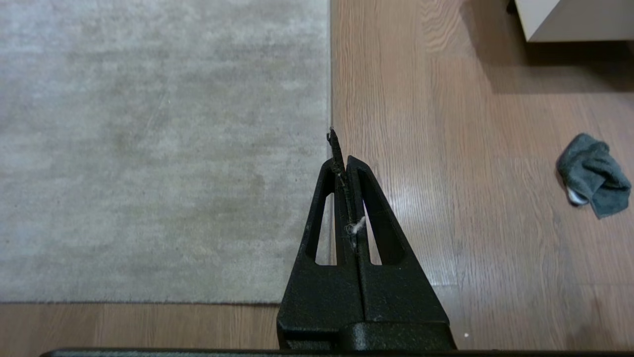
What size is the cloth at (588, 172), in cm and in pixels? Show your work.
True span ≈ 18.6 cm
Opposite edges: (570, 142), (613, 214)
Apparent span = sqrt((613 - 570)^2 + (214 - 142)^2) = 84 px
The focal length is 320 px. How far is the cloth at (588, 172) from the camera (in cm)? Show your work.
Distance from the camera = focal length * true span / apparent span = 320 * 18.6 / 84 = 70.9 cm
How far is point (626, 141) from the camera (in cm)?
77.7
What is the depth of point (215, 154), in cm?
78.9
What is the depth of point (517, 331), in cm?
64.5
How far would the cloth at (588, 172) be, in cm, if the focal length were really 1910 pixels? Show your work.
Distance from the camera = focal length * true span / apparent span = 1910 * 18.6 / 84 = 422.9 cm
